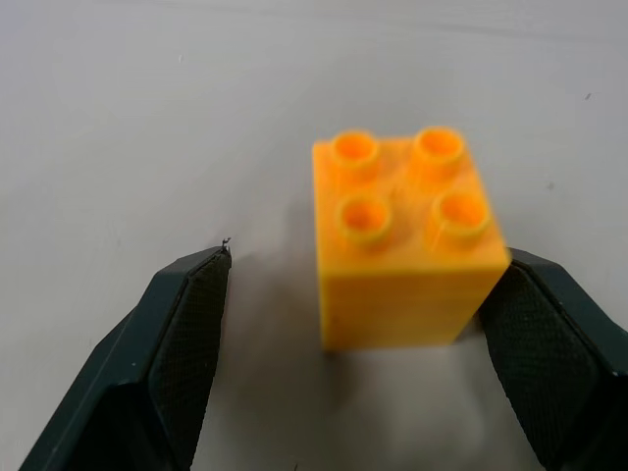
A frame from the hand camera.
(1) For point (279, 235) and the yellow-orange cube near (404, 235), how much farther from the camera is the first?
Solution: 1.5 inches.
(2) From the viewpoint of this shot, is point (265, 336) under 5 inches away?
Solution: Yes.
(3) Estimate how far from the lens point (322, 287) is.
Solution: 2.8 inches.
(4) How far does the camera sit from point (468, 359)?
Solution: 3.6 inches.
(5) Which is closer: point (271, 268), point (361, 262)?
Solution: Point (361, 262).
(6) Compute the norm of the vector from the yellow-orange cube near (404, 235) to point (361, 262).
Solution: 0.4 inches.
